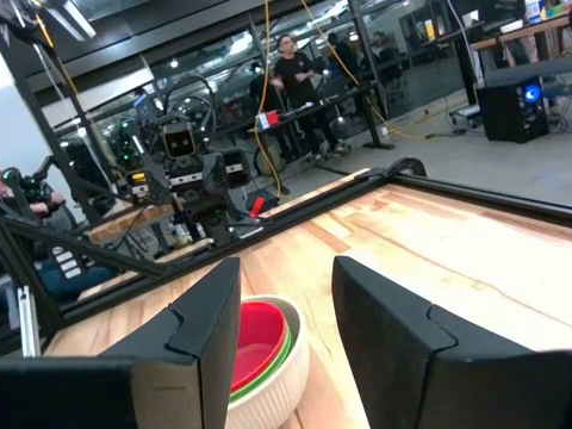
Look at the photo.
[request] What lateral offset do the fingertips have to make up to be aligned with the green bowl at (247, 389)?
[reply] 1.9 cm to the left
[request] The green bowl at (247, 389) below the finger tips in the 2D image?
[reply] yes
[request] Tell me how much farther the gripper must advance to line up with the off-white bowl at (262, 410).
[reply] 12.5 cm
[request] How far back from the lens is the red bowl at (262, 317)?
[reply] 36.9 cm
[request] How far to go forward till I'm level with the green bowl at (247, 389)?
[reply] 13.2 cm
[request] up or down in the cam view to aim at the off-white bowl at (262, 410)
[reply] down
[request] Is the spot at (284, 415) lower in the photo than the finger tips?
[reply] yes
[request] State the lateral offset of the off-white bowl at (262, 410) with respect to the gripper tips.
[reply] 0.7 cm to the left
